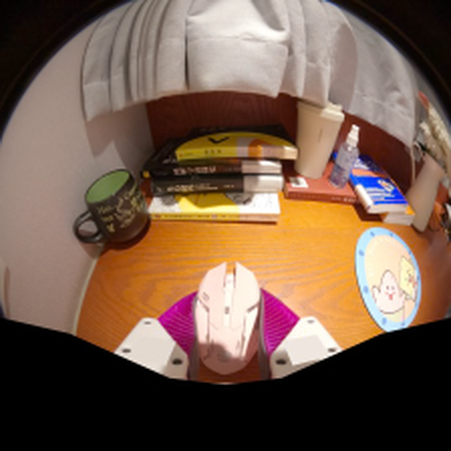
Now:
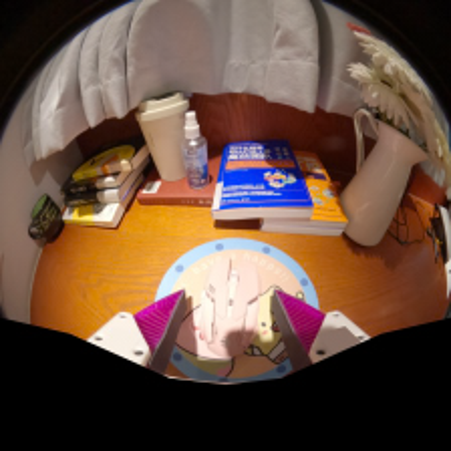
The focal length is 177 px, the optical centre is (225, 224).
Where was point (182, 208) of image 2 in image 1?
[329, 204]
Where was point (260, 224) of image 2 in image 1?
[382, 217]
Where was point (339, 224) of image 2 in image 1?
[412, 217]
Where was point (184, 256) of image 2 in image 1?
[358, 243]
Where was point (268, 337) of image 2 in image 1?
[409, 286]
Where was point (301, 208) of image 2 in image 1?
[404, 205]
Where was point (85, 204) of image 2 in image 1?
[206, 191]
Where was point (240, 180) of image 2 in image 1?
[367, 183]
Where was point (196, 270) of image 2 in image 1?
[370, 252]
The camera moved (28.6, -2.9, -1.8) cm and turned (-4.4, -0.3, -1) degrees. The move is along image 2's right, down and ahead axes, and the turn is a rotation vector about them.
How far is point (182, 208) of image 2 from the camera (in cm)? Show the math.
In image 1: (329, 204)
Lens distortion: too large to triangulate
Depth ≈ 31.4 cm
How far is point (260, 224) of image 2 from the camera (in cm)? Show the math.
In image 1: (382, 217)
Lens distortion: too large to triangulate
Depth ≈ 27.8 cm
